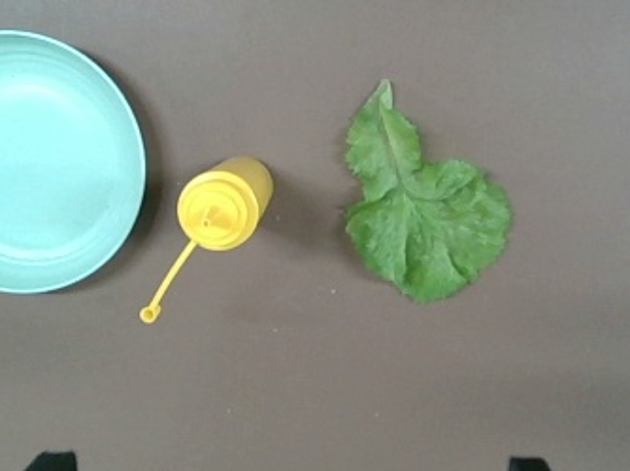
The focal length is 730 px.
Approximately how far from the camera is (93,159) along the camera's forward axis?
569 mm

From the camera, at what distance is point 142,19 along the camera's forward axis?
1.814 feet

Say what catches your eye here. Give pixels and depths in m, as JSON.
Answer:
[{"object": "yellow squeeze bottle", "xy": [225, 206], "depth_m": 0.423}, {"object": "mint-green plate", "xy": [16, 162], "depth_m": 0.575}, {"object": "green lettuce leaf", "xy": [429, 215], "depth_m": 0.558}]

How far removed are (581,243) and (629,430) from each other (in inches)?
6.41

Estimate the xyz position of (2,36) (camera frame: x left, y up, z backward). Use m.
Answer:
(0.228, 0.146, -0.538)

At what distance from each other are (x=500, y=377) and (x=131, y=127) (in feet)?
1.151

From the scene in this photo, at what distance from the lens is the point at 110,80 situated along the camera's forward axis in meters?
0.538

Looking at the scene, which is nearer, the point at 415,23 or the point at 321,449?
the point at 415,23

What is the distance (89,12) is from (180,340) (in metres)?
0.266

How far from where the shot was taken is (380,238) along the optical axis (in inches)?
21.72

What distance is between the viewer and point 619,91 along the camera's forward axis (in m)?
0.539

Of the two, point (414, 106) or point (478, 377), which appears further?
point (478, 377)

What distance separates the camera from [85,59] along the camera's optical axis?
53.6 cm

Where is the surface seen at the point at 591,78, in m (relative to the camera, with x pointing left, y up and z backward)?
(-0.209, 0.119, -0.538)

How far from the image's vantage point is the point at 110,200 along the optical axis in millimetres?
572

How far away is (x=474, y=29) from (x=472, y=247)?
16.6 centimetres

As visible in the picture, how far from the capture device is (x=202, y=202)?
1.388 ft
